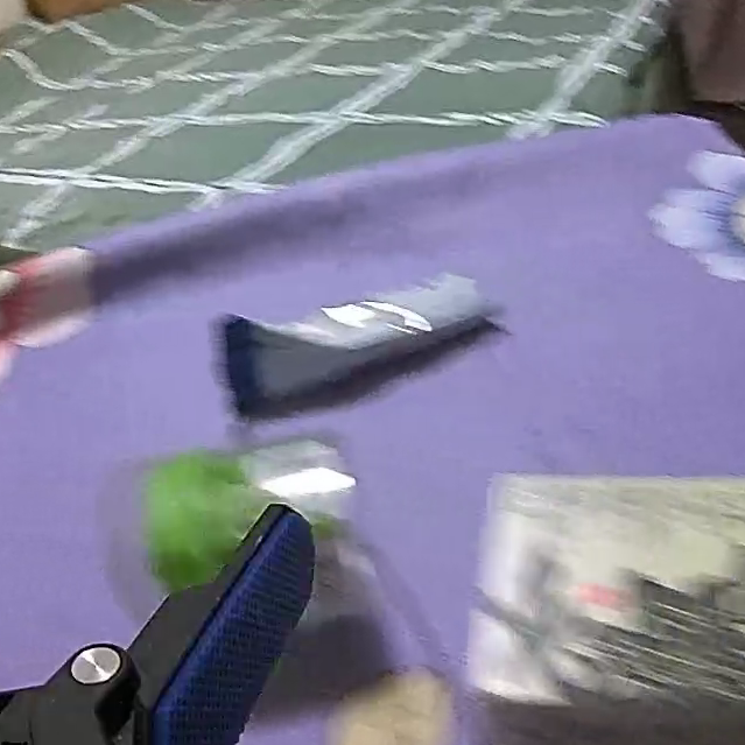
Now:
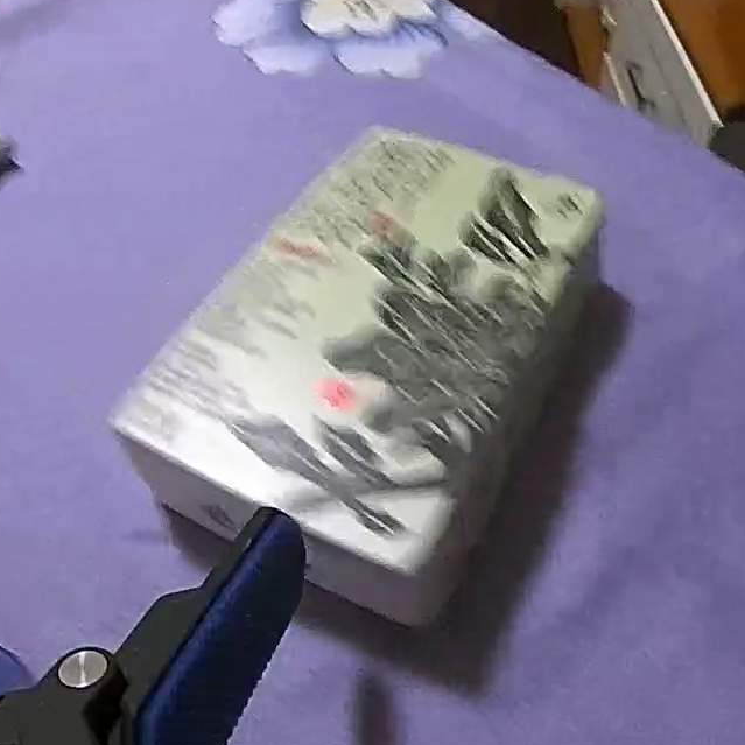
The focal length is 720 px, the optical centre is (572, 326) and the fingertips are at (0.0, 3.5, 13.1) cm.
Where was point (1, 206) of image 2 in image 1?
[493, 365]
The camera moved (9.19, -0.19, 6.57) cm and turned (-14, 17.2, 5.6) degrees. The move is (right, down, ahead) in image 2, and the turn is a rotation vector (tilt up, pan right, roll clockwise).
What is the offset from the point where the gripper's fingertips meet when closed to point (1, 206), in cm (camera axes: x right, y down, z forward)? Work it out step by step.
Same point in image 1: (493, 365)
Lens distortion: too large to triangulate
Estimated depth ≈ 19.7 cm
Right of the camera ≈ -20.7 cm
Down from the camera ≈ -4.3 cm
Offset = (right, down, depth) - fingertips = (-20.7, -4.3, 19.7) - (0.0, 3.5, 13.1) = (-20.7, -7.8, 6.6) cm
Between the fingers? no
